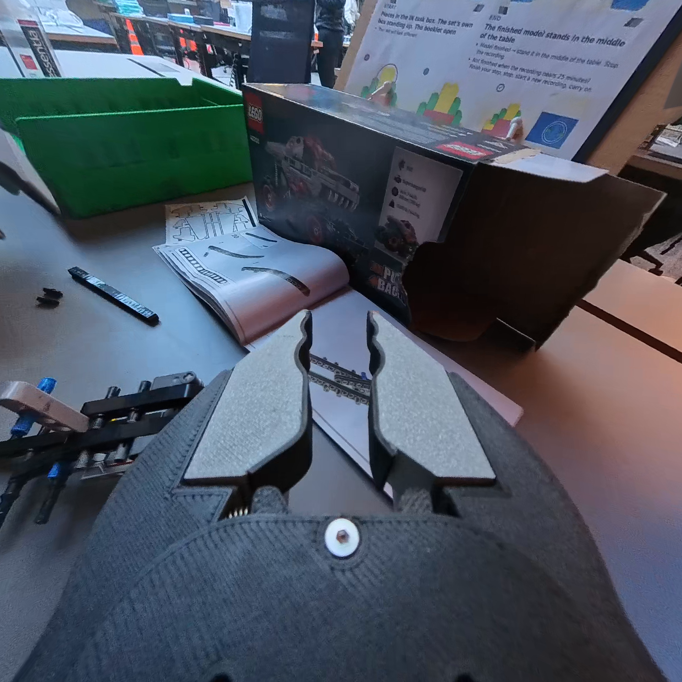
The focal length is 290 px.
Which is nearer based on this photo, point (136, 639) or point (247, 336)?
point (136, 639)

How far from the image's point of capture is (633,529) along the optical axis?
0.175 meters

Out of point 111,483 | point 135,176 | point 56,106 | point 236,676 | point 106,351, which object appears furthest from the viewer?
point 56,106

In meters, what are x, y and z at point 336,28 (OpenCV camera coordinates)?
(-0.044, -2.889, 2.649)

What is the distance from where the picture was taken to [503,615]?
4.1cm

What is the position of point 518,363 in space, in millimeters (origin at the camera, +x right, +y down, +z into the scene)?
(161, 20, 259)

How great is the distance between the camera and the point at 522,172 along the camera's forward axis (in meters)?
0.161

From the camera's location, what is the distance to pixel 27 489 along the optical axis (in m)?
0.160

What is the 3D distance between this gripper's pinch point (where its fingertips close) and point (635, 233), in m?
0.200

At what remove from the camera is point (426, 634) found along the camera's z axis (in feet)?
0.131

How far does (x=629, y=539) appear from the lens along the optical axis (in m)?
0.171

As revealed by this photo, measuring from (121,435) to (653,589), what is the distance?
0.933 feet

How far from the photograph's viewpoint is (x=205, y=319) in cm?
26.0

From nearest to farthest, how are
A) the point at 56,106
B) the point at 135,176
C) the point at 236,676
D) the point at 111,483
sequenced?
the point at 236,676, the point at 111,483, the point at 135,176, the point at 56,106

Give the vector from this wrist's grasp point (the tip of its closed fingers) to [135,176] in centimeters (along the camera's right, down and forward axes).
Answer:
(-25.8, -19.3, 20.8)

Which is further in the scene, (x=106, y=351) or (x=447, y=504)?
(x=106, y=351)

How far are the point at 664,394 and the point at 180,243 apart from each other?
50.4 centimetres

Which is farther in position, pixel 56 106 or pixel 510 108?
pixel 56 106

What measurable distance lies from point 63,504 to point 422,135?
0.324m

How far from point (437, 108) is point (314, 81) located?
12.949ft

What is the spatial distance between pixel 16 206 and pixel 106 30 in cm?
644.0

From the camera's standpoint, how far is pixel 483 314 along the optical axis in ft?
0.897

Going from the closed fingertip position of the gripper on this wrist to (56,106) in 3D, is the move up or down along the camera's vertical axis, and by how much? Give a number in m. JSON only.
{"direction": "up", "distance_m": 0.319}

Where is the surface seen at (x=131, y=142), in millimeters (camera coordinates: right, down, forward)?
(-245, -232, 334)

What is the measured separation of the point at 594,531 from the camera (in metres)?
0.172

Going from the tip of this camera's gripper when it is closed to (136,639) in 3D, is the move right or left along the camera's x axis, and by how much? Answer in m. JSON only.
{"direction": "left", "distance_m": 0.027}
